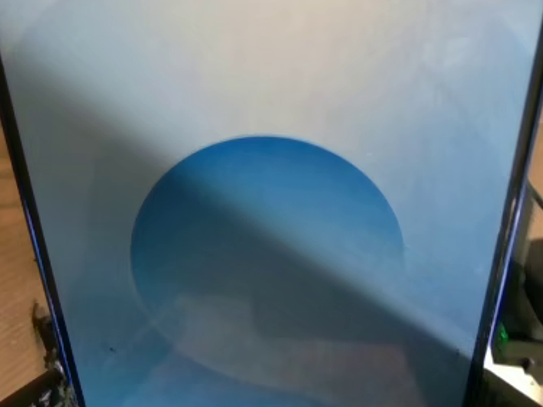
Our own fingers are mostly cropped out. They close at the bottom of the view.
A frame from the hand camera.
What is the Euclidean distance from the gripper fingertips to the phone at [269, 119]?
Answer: 0.058 meters.
